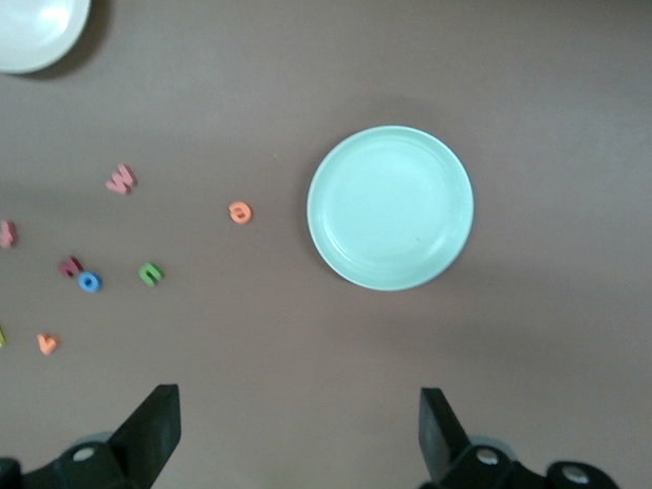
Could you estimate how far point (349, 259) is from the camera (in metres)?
0.520

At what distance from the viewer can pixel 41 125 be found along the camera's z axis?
1.658 ft

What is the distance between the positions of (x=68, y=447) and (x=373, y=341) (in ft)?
1.572

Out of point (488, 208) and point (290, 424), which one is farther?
point (290, 424)

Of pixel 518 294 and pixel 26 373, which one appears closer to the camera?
pixel 518 294

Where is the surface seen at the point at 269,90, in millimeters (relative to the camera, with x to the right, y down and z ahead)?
(-67, -185, 490)

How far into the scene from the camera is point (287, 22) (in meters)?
0.474

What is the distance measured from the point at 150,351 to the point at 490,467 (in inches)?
21.78

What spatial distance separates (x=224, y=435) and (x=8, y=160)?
466 mm

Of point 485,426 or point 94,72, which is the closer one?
point 94,72

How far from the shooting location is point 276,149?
50.4 cm

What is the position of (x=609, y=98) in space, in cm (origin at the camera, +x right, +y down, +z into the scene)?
(33.8, -17.4, 48.1)

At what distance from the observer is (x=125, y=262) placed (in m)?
0.540

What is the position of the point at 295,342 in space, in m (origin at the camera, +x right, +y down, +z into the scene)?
(-0.042, 0.134, 0.556)

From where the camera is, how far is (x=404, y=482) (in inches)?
23.47

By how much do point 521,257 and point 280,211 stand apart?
31.5cm

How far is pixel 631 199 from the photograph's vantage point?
50.5cm

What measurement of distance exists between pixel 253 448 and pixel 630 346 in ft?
1.789

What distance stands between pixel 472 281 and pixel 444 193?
0.124 m

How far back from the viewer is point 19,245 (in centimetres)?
53.8

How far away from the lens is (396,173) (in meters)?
0.500
